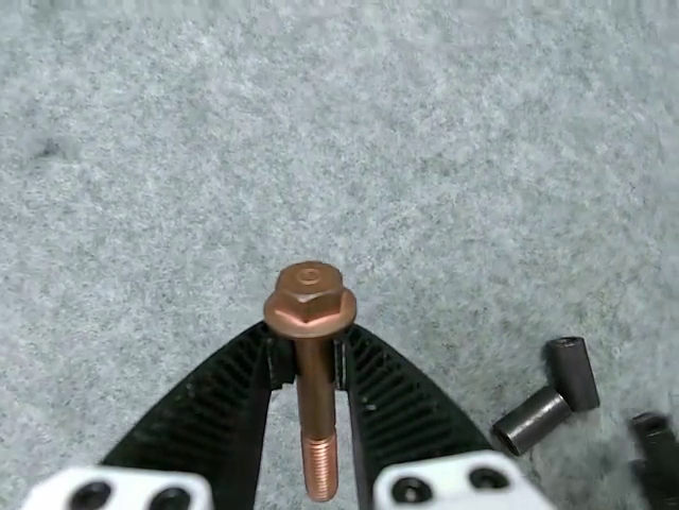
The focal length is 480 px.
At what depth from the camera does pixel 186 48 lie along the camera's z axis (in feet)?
0.794

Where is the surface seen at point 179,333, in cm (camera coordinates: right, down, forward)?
(-6.8, 3.9, 22.5)

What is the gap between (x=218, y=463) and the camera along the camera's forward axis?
0.082 m

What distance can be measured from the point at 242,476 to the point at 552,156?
227 mm

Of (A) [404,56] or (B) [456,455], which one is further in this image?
(A) [404,56]

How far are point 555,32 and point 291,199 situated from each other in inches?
6.55

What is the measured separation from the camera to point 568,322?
0.788 feet

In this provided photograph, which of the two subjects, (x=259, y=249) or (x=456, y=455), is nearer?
(x=456, y=455)

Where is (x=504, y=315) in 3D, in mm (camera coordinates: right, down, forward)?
(88, 32, 238)

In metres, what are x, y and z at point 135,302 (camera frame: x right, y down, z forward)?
(-0.089, 0.024, 0.225)

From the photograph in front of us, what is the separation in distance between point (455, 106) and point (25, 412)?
0.251 metres

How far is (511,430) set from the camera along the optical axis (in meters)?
0.217

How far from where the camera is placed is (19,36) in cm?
23.7

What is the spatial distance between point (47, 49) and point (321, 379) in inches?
8.64

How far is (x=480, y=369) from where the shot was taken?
23.4cm

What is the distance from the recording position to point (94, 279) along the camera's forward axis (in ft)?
0.739

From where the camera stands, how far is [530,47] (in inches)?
10.00

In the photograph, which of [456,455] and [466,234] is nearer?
[456,455]

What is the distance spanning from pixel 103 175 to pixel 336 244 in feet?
0.383

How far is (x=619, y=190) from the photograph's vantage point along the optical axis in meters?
0.249

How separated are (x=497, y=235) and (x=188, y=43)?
182 millimetres
